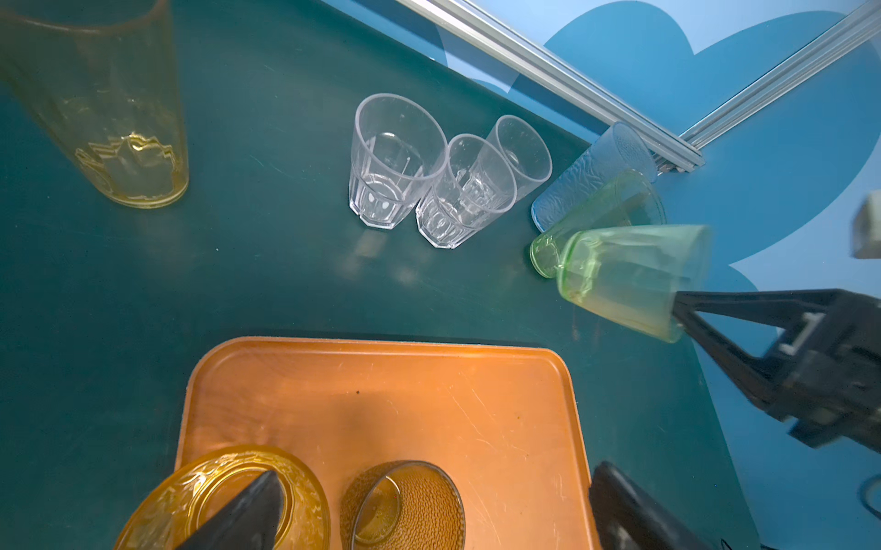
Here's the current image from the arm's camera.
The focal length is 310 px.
Does a rightward nudge carry the tall amber tumbler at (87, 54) toward the centre or away from the centre of the image?
A. away from the centre B. toward the centre
Answer: B
Swiping the tall amber tumbler away from the gripper: right or left, from the camera's view?
A. left B. right
Answer: A
